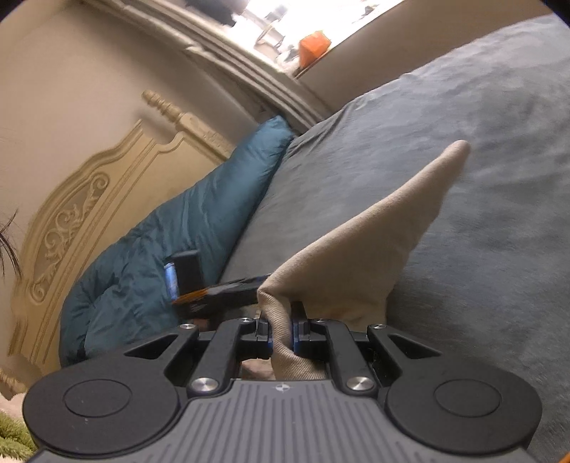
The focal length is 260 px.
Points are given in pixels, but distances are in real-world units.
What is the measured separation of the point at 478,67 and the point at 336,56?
3.483 ft

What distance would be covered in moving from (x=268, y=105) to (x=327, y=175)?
1.019m

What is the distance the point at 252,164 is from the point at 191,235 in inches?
13.20

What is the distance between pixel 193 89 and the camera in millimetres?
1351

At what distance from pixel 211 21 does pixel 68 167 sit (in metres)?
1.234

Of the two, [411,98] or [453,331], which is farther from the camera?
[411,98]

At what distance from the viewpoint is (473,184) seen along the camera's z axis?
25.4 centimetres

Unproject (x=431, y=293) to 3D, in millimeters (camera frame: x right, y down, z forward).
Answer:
(153, 50, 239)

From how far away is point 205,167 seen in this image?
52.91 inches

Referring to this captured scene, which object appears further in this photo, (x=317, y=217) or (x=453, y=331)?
(x=317, y=217)

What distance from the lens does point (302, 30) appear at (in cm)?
146.5

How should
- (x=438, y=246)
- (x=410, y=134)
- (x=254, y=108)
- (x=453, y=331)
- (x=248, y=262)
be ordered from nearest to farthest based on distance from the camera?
(x=453, y=331)
(x=438, y=246)
(x=410, y=134)
(x=248, y=262)
(x=254, y=108)

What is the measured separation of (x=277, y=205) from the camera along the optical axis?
28.52 inches

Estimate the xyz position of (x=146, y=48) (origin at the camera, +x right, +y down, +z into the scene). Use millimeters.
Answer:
(-867, -1256, 1188)

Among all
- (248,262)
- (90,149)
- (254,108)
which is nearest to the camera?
(248,262)

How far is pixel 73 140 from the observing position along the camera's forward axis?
0.977 metres

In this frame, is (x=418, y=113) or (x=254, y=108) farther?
(x=254, y=108)

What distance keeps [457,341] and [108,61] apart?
6.254 ft

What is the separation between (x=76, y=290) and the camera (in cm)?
83.5

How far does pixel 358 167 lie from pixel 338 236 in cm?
40.4

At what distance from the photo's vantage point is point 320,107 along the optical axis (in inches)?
56.77

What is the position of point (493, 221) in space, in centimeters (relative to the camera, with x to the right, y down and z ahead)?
(22.1, -2.4, 21.2)

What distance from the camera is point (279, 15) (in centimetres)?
149.2
